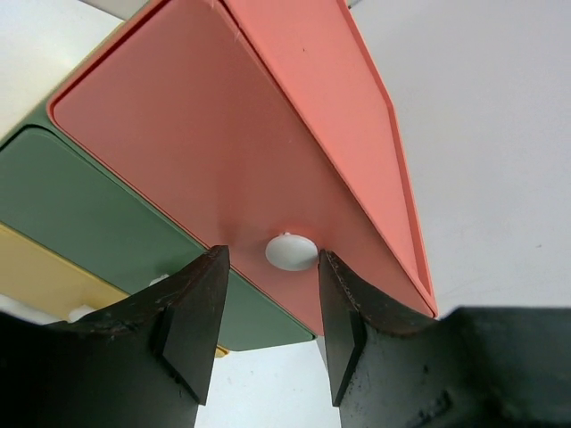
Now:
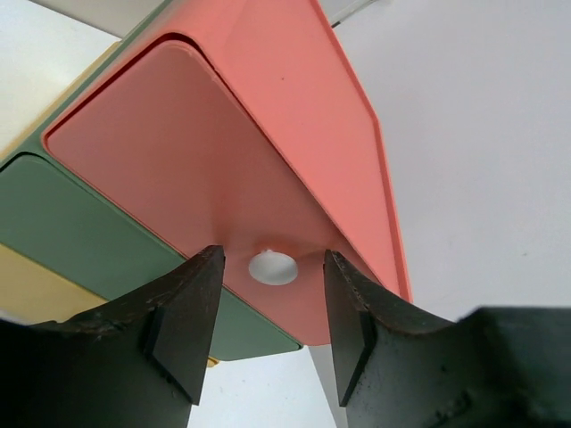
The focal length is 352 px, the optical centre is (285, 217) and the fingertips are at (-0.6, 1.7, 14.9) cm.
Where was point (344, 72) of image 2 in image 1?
[362, 57]
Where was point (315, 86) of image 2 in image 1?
[337, 66]
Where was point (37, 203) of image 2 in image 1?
[42, 181]
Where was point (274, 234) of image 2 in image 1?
[292, 217]
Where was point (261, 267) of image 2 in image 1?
[278, 251]
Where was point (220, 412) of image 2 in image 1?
[228, 403]
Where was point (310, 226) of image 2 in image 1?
[331, 207]
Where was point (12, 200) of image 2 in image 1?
[16, 177]
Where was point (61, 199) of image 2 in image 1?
[67, 176]
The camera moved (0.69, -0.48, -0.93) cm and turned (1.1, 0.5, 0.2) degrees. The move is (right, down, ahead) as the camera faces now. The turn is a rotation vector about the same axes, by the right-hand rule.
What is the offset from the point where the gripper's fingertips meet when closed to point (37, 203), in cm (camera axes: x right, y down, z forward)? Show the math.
Same point in image 1: (42, 181)
Lens distortion: small
With the camera's turn undone = (42, 181) rotated by (-1.1, -0.5, -0.2) degrees = (38, 188)
Shift in y = 188 - 203 = -15 px
Pixels from centre = 188 - 217 = -29 px
Depth = (focal length × move down - pixels from centre × move ahead) / shift = (352 × (-0.48) - (-29) × (-0.93)) / (-15) = (-168.96 - 26.97) / (-15) = -195.93 / (-15) = 13.1 cm
Right of the camera ≈ -9.4 cm
Down from the camera ≈ -0.5 cm
Offset = (right, down, depth) - fingertips = (-9.4, -0.5, 13.1) - (-0.6, 1.7, 14.9) = (-8.8, -2.2, -1.8) cm
If I closed now, would that point be between the fingertips? no
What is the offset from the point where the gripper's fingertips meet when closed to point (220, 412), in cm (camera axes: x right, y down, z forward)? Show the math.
Same point in image 1: (228, 403)
Lens distortion: small
With the camera's turn undone = (228, 403) rotated by (-1.1, -0.5, -0.2) degrees = (225, 412)
Shift in x = 225 - 220 = 5 px, too small to triangulate
Depth by eye ≈ 33.8 cm
Right of the camera ≈ -6.3 cm
Down from the camera ≈ 19.0 cm
Offset = (right, down, depth) - fingertips = (-6.3, 19.0, 33.8) - (-0.6, 1.7, 14.9) = (-5.7, 17.3, 18.9) cm
If I closed now, would that point be between the fingertips? no
